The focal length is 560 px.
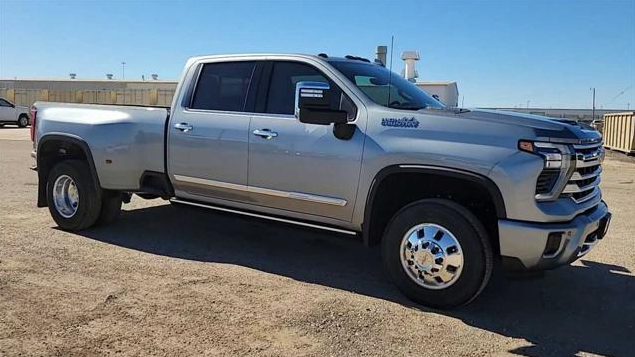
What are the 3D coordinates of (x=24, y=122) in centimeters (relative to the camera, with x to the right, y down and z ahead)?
(-1695, -324, 3245)

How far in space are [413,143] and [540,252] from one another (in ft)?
4.10

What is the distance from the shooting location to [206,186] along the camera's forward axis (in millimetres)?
5732

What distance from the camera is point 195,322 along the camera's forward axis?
159 inches

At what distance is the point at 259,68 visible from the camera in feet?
18.4

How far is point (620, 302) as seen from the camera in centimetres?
475

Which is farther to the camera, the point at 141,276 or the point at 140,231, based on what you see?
the point at 140,231

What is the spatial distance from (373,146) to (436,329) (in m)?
1.54

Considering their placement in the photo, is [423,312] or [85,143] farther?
[85,143]

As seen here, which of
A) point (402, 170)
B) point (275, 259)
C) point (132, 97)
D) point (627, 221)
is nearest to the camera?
point (402, 170)

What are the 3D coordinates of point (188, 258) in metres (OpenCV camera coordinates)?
(-1.32, 0.82, 5.72)

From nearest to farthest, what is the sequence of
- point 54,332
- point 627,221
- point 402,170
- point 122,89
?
point 54,332
point 402,170
point 627,221
point 122,89

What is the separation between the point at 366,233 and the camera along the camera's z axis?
4731mm

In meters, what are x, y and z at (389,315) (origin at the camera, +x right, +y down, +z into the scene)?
(0.55, 1.05, 4.30)

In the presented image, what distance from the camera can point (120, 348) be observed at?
3.61 meters

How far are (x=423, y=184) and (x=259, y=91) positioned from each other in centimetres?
190

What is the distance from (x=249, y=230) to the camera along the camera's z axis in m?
7.01

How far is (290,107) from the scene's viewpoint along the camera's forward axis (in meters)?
5.27

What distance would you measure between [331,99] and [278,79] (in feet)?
2.52

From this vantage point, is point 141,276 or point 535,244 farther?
point 141,276

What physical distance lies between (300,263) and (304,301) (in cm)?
115

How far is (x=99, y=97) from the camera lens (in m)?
30.1

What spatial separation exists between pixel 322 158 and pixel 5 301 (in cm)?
277
